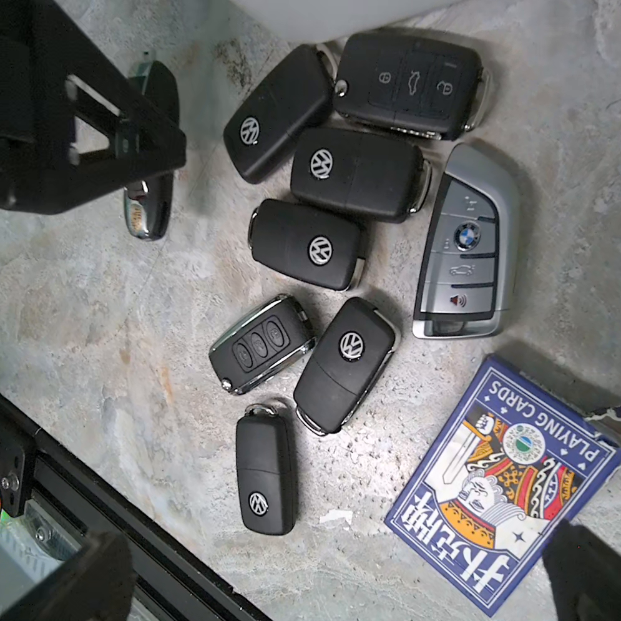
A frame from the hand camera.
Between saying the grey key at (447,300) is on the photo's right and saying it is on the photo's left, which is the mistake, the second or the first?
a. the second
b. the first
a.
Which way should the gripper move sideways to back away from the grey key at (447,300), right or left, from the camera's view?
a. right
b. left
b.
